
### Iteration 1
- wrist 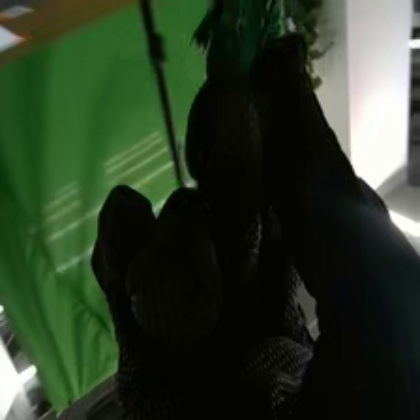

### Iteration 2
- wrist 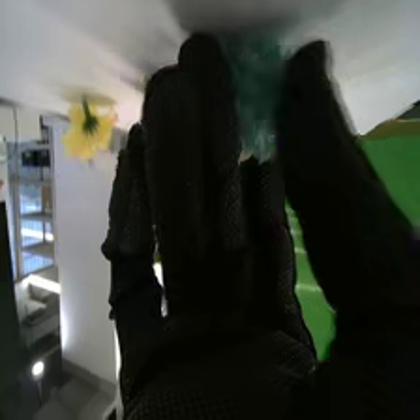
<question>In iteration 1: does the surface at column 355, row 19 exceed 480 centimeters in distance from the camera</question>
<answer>no</answer>
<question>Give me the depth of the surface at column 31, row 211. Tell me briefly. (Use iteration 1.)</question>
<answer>Maybe 113.1 centimeters.</answer>

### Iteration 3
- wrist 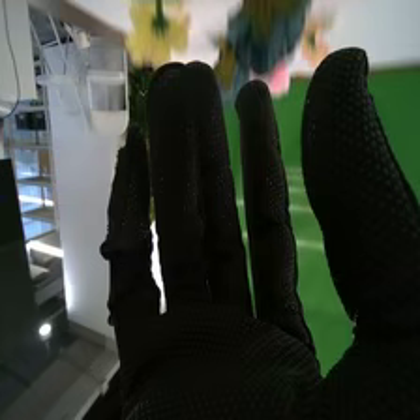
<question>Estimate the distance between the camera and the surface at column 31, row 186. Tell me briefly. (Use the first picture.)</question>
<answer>About 112.0 centimeters from the camera.</answer>
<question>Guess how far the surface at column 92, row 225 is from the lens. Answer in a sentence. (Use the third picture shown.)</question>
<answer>I'd say 303.4 centimeters.</answer>
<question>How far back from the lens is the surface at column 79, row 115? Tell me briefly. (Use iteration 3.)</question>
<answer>Depth: 278.8 centimeters.</answer>
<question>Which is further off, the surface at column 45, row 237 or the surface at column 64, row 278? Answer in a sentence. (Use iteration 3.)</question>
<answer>I think the surface at column 45, row 237.</answer>
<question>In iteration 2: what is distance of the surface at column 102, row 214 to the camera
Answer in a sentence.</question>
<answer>It's about 294.8 centimeters away.</answer>
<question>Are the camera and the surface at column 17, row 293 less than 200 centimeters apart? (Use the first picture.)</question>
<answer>yes</answer>
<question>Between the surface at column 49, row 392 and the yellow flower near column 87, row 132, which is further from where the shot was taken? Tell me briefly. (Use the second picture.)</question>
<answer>The surface at column 49, row 392, I'd say.</answer>
